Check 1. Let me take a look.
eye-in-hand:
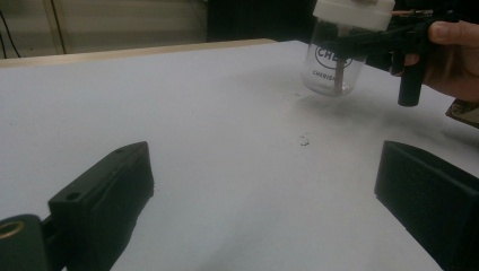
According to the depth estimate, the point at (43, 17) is 118.5 cm from the camera.
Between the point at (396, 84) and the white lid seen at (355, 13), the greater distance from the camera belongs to the point at (396, 84).
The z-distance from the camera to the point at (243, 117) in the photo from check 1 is 29.2 cm.
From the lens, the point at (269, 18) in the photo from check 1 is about 110.0 cm away.
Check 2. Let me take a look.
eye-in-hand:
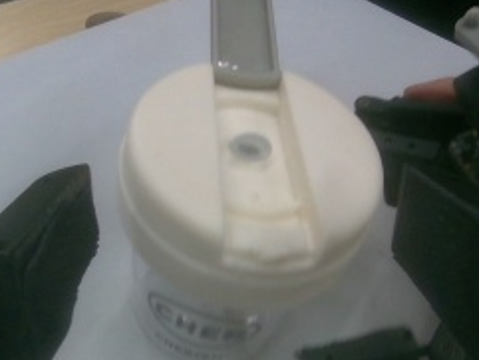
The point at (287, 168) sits 12.7 cm from the camera.
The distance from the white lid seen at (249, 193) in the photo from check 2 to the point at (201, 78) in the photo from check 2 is 5.0 cm.
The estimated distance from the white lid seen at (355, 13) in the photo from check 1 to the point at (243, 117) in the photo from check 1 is 16.0 cm.
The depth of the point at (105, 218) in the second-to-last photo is 6.2 cm.
